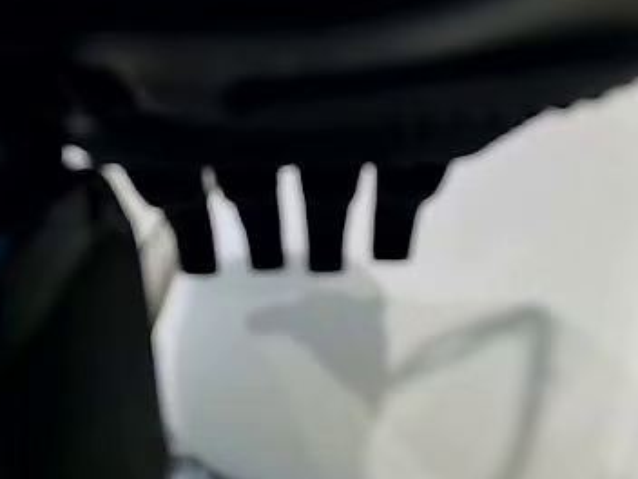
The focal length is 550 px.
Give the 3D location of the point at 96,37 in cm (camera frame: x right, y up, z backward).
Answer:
(-2.1, 1.9, -5.3)

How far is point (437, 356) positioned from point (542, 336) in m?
0.040

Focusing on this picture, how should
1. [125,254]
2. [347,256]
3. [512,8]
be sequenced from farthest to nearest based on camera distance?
1. [347,256]
2. [125,254]
3. [512,8]

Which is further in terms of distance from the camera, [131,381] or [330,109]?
[131,381]

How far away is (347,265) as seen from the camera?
22.9cm

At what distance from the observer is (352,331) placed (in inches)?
8.58

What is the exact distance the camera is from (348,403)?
21.0 centimetres

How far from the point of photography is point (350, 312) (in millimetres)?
221

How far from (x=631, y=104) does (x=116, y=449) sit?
0.786 ft

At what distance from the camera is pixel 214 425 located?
0.226 meters

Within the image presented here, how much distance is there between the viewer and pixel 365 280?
22.5 centimetres

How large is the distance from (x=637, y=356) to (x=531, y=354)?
3.6 cm

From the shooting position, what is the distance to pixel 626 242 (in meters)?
0.214

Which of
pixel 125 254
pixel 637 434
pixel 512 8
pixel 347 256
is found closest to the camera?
pixel 512 8

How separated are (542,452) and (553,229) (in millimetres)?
86

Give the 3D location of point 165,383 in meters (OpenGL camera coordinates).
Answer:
(-0.066, -0.062, -0.232)

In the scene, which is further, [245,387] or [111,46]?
[245,387]

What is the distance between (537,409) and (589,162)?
0.104 m

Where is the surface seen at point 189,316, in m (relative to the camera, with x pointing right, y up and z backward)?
(-0.056, -0.033, -0.233)

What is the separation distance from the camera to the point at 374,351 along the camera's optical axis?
0.701 feet

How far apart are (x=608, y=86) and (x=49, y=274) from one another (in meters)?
0.072

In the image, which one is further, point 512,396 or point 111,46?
point 512,396

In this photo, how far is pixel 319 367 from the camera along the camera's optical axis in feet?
0.708
